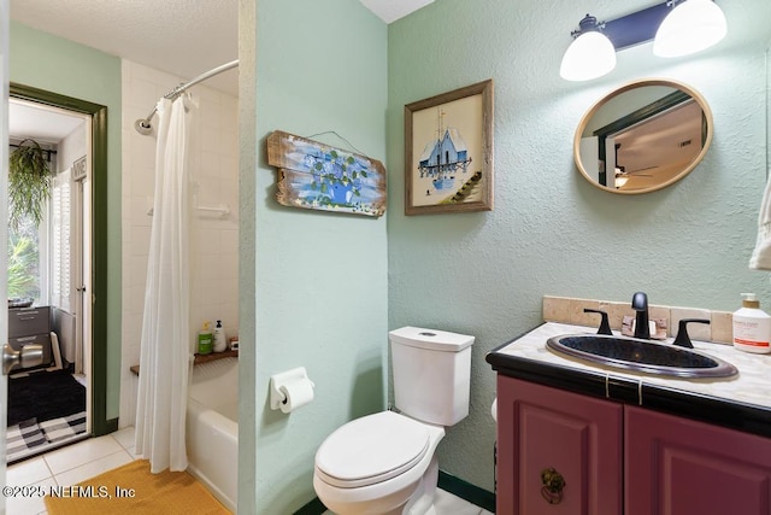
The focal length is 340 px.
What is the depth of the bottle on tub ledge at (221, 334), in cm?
259.6
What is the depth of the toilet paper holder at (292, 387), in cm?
139.0
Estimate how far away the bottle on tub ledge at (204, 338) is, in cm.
252.5
